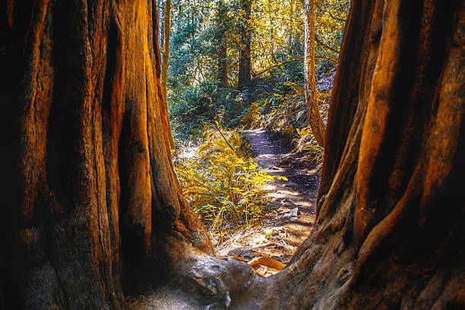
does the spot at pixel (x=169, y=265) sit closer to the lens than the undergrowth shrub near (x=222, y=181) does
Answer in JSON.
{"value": true}

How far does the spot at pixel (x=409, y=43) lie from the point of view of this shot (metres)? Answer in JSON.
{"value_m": 1.28}

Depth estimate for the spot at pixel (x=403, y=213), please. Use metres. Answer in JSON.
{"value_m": 1.25}

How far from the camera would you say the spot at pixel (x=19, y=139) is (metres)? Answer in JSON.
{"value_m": 1.29}

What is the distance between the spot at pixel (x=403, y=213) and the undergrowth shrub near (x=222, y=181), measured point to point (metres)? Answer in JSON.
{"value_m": 2.38}

